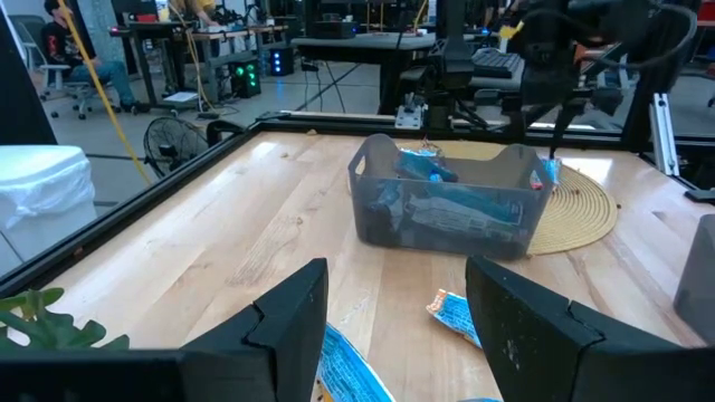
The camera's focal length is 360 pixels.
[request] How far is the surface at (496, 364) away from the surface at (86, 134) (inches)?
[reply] They're about 179.8 inches apart.
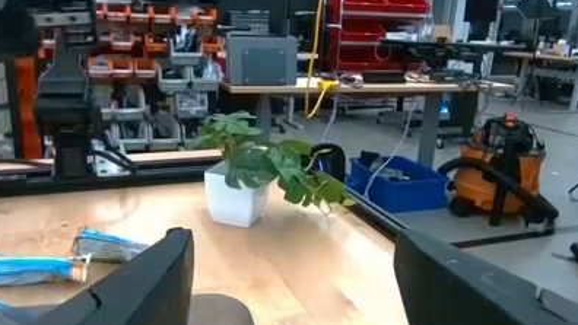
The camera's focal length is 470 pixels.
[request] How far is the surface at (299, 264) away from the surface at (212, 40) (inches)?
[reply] They're about 77.3 inches apart.
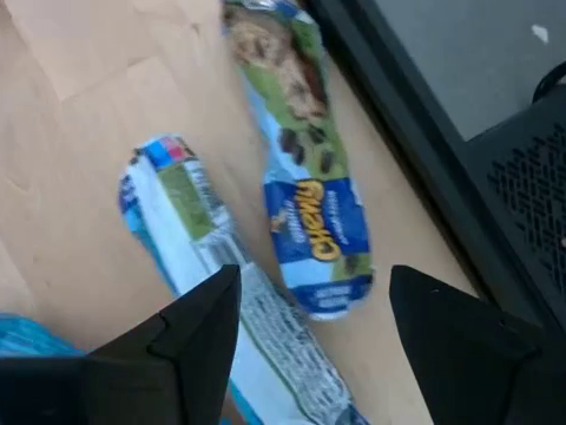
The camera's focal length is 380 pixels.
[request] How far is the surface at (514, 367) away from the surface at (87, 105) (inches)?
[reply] They're about 6.4 inches apart.
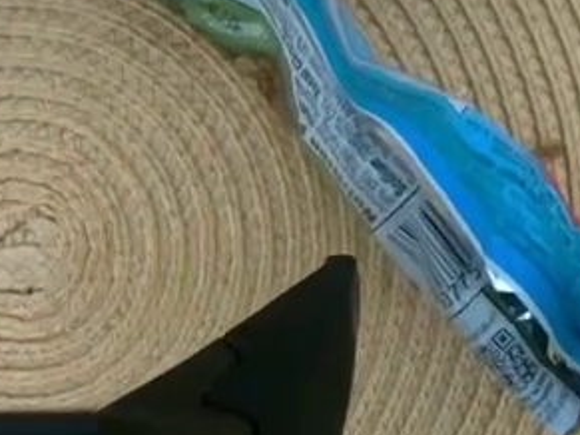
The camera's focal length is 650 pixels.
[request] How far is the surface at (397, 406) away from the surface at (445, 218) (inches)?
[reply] They're about 2.0 inches apart.
